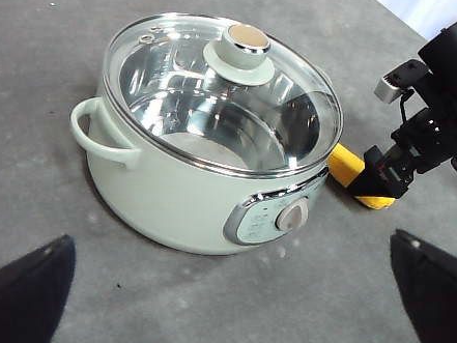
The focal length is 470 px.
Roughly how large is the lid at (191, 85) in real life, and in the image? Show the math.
Real size: about 23.4 cm
Opposite edges: (105, 58), (340, 132)
Size in the image = sqrt((340 - 105)^2 + (132 - 58)^2) = 246 px
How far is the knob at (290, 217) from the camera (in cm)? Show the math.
Real size: about 3.3 cm
Opposite edges: (277, 225), (308, 207)
Size in the image = sqrt((308 - 277)^2 + (225 - 207)^2) = 36 px
Depth = focal length * real size / size in the image = 470 * 3.3 / 36 = 43.1 cm
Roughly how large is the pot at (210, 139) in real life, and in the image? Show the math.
Real size: about 22.2 cm
Opposite edges: (103, 77), (316, 196)
Size in the image = sqrt((316 - 103)^2 + (196 - 77)^2) = 244 px
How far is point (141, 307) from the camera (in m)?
0.421
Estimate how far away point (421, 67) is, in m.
0.468
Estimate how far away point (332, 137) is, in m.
0.459
